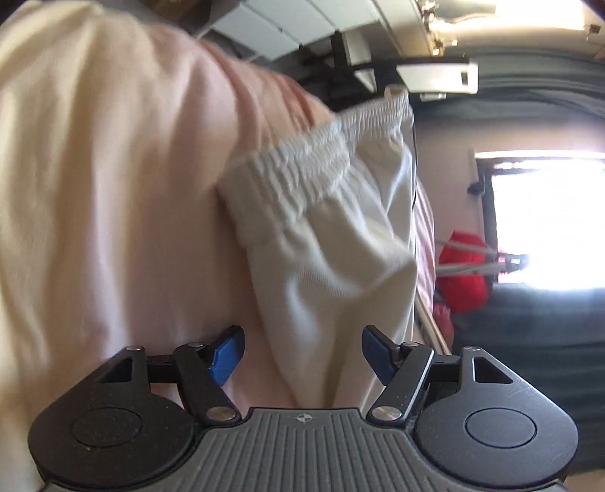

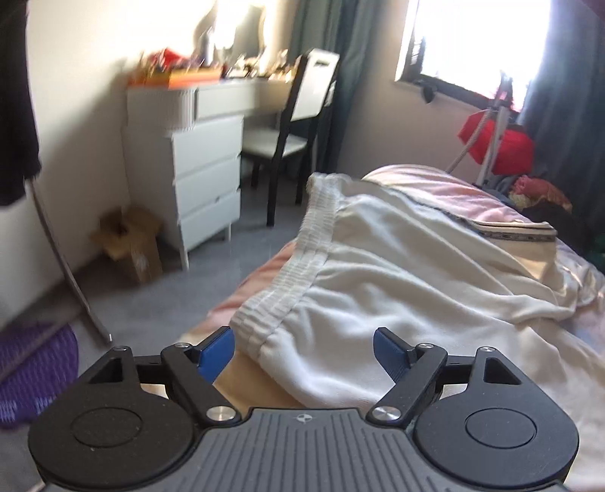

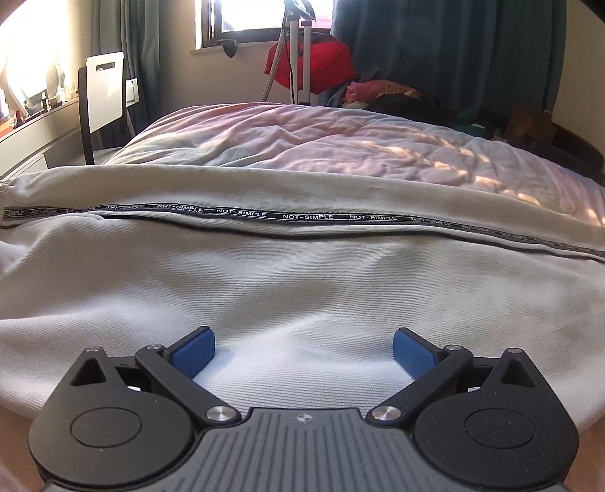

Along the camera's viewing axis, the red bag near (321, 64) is 1023 millimeters out.
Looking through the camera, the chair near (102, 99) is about 833 millimeters away.
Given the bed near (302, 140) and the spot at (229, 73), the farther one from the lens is the spot at (229, 73).
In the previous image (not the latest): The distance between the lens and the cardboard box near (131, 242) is 994 millimeters.
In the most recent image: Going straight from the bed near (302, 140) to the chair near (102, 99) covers 1100 millimeters.
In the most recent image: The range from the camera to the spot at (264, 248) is 202 millimeters.
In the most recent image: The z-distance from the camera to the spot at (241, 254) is 197 millimeters.
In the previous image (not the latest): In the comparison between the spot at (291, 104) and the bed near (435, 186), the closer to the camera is the bed near (435, 186).
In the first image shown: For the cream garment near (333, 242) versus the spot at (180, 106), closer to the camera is the spot at (180, 106).
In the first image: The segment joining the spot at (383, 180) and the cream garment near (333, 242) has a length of 129 millimeters.
